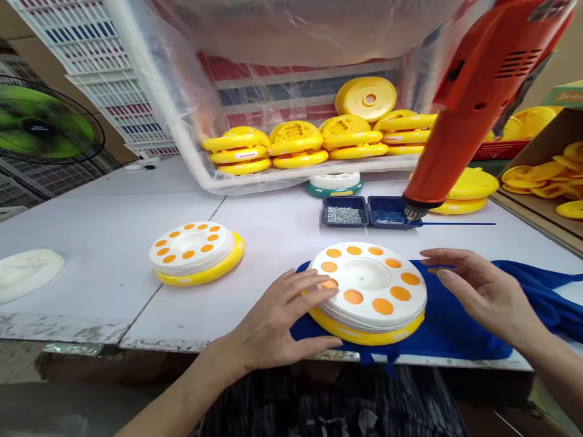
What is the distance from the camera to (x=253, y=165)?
2.048 ft

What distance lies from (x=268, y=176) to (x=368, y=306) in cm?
48.7

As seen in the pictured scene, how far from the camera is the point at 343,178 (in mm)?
566

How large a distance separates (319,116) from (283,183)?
52.7 cm

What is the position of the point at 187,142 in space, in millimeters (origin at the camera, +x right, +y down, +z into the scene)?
(-280, -271, 516)

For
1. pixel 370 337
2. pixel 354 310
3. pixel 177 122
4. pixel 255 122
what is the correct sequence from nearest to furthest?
pixel 354 310
pixel 370 337
pixel 177 122
pixel 255 122

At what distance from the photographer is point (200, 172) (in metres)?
0.570

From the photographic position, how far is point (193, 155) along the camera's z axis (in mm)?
542

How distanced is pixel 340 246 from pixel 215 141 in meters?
0.519

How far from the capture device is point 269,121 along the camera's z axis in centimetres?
81.9

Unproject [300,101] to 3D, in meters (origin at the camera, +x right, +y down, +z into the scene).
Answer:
(0.038, -0.634, 0.775)

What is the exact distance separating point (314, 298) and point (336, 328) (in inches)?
4.33

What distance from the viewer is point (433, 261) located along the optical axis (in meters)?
0.261

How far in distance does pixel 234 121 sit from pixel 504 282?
100.9 cm

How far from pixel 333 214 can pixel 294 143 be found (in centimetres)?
30.7

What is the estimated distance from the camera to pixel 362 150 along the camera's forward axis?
23.26 inches

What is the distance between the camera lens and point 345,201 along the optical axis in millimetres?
534

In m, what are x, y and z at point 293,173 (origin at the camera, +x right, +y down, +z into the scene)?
(0.006, -0.183, 0.577)

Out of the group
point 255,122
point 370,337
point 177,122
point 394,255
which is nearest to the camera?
point 370,337

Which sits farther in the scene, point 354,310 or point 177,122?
point 177,122

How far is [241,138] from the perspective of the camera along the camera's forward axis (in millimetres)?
560

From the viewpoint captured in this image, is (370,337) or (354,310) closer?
(354,310)

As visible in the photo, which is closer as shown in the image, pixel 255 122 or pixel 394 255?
pixel 394 255
